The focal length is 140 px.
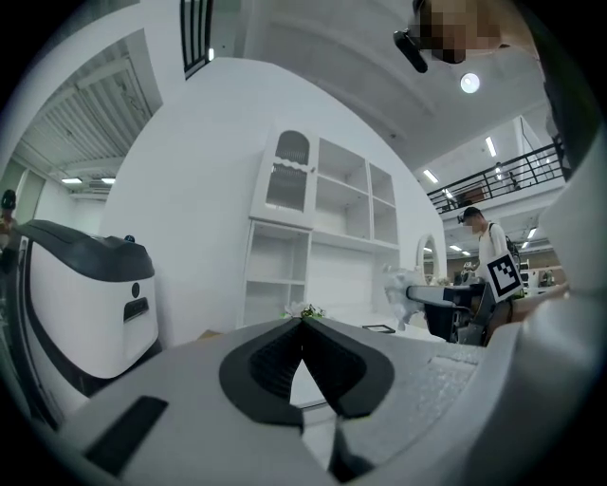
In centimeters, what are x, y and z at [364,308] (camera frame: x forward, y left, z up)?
(101.7, -49.3, -51.2)

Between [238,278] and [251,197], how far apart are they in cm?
49.8

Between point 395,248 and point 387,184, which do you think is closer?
point 395,248

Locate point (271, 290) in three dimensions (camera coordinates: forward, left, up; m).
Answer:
(0.815, 0.179, -0.278)

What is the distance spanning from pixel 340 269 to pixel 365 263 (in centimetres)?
24.9

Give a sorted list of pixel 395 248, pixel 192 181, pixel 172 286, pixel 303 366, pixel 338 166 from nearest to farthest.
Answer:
pixel 303 366
pixel 172 286
pixel 192 181
pixel 395 248
pixel 338 166

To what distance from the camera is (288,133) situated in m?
0.723

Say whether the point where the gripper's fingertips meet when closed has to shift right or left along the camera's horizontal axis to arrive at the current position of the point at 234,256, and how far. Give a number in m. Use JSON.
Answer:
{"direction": "left", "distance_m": 0.392}

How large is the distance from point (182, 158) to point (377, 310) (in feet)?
5.979

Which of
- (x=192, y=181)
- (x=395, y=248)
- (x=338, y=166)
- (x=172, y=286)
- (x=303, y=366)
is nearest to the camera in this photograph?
(x=303, y=366)

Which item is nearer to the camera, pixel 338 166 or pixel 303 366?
pixel 303 366

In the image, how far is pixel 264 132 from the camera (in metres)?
0.947

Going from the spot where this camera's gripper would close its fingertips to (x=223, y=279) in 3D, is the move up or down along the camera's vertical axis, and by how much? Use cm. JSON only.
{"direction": "down", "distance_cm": 14.6}

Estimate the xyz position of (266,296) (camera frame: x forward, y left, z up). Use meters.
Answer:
(0.801, 0.205, -0.310)

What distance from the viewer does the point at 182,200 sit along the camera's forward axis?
70.5 cm

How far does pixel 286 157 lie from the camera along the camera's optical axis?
0.693m

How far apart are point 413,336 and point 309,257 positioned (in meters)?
0.691

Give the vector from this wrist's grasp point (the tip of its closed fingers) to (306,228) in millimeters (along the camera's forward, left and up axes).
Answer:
(566, -15, 128)

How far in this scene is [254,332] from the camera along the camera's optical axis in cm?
8.0

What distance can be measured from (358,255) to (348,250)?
4.35 inches

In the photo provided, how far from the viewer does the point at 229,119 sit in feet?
2.836

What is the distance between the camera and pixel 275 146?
678mm

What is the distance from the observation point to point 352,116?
1.420 metres

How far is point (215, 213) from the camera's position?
0.768 m

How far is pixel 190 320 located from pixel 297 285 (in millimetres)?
649

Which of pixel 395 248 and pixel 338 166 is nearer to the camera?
pixel 395 248

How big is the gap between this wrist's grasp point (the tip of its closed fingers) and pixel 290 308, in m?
0.397
